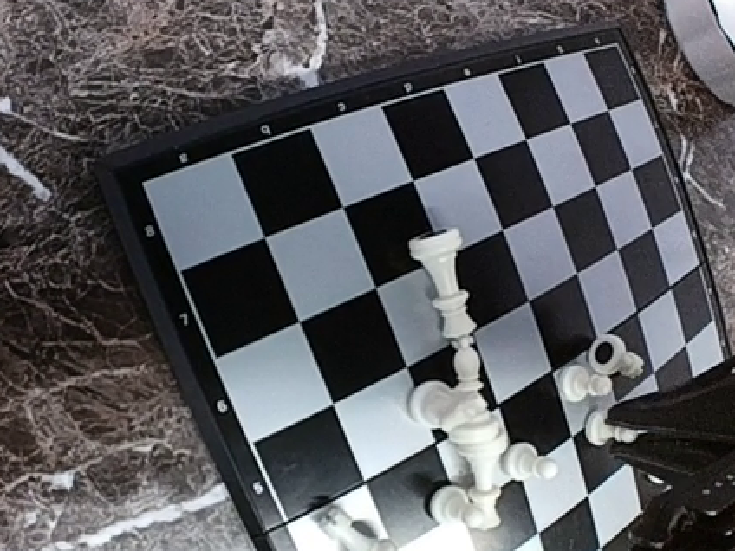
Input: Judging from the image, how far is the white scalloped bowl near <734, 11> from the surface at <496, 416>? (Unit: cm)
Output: 37.5 cm
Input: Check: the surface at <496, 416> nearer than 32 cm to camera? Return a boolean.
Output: true
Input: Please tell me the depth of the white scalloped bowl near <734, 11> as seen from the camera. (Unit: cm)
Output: 37.2 cm
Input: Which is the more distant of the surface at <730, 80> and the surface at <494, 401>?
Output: the surface at <730, 80>
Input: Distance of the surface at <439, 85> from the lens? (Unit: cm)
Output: 23.8 cm
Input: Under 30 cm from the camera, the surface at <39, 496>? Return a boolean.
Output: true
